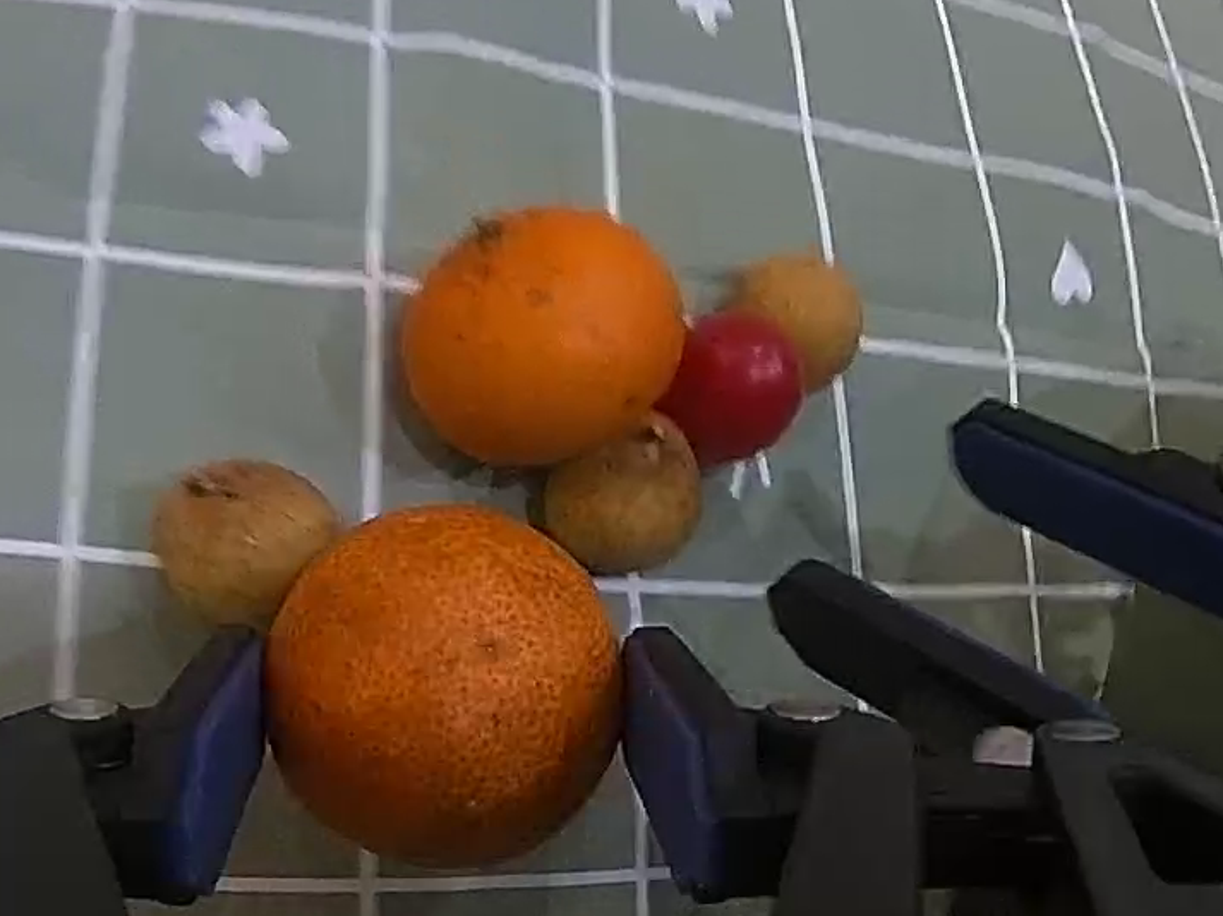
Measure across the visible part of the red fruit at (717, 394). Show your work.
Actual size ≈ 2.4 cm
Edge pixels: (677, 424), (791, 341)
Size in the image = √((791 - 677)² + (424 - 341)²) = 141 px
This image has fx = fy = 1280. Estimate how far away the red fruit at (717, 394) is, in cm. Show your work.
Depth = focal length · actual size / size in the image = 1280 · 2.4 / 141 = 21.8 cm
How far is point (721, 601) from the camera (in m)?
0.222
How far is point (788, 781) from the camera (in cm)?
10.4
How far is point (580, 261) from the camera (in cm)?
18.9
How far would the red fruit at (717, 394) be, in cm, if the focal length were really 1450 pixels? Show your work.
Depth = focal length · actual size / size in the image = 1450 · 2.4 / 141 = 24.7 cm
